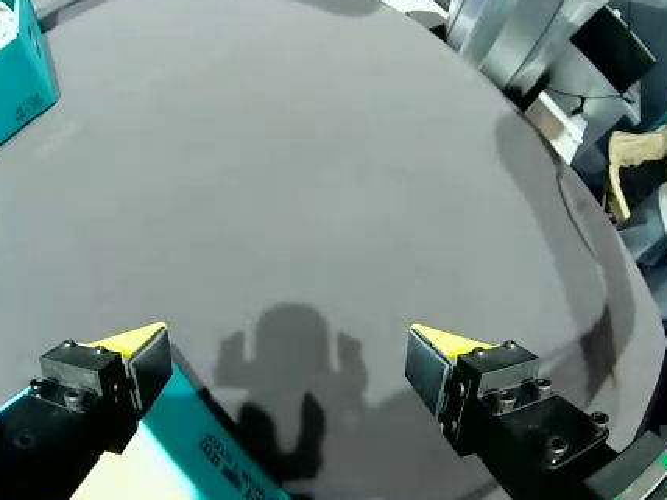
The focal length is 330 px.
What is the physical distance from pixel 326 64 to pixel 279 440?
46.6 centimetres

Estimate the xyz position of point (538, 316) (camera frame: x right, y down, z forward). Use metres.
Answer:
(0.259, 0.091, 0.354)

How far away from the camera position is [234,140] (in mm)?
352

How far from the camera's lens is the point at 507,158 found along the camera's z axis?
0.422m

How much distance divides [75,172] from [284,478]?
41.0cm

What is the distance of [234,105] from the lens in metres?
0.367

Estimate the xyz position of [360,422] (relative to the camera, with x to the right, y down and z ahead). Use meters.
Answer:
(0.029, 0.167, 0.286)

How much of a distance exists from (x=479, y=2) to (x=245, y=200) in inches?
30.62

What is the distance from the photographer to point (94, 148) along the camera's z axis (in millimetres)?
314

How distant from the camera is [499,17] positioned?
0.573m

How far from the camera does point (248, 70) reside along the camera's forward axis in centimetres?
38.9

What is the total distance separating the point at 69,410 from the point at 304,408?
260 mm

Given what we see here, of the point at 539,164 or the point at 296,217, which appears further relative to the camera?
the point at 539,164

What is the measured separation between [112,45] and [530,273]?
0.706 m

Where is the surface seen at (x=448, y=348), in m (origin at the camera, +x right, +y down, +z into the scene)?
(0.036, 0.031, 0.095)

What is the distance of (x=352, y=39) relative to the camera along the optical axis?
446 mm

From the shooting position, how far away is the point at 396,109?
0.409 metres

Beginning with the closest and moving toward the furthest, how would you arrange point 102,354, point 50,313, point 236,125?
point 102,354 → point 50,313 → point 236,125

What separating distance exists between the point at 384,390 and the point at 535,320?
214 millimetres

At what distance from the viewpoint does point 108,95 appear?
1.112 feet

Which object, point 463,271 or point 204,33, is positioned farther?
point 204,33

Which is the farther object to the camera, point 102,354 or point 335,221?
point 335,221

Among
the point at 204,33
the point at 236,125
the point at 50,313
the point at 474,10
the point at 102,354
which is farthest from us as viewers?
the point at 474,10
